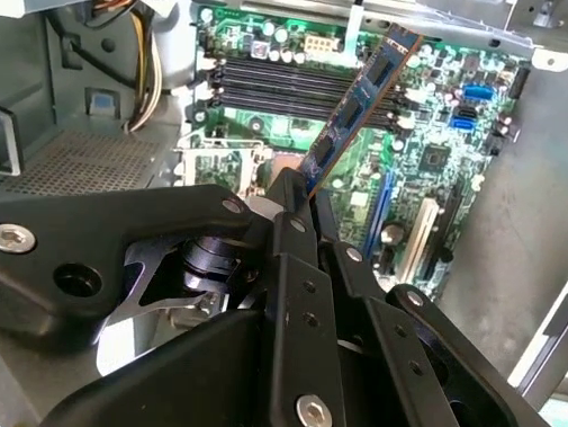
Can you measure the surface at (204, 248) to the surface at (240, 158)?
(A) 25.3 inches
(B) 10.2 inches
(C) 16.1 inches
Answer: B
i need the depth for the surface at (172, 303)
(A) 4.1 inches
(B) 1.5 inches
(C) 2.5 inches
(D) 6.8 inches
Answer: A
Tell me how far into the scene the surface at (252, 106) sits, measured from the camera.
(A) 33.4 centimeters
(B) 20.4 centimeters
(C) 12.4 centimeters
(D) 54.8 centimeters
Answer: A
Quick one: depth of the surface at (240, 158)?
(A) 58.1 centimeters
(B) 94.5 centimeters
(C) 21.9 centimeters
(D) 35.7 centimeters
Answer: D
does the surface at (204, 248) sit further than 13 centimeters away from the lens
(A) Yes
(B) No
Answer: B
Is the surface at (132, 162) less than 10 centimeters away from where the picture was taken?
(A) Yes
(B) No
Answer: B
